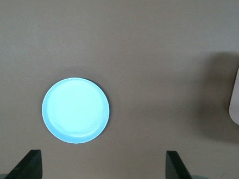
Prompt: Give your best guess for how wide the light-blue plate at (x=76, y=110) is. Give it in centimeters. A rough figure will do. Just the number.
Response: 19

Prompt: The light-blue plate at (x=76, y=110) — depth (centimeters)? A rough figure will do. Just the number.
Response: 60

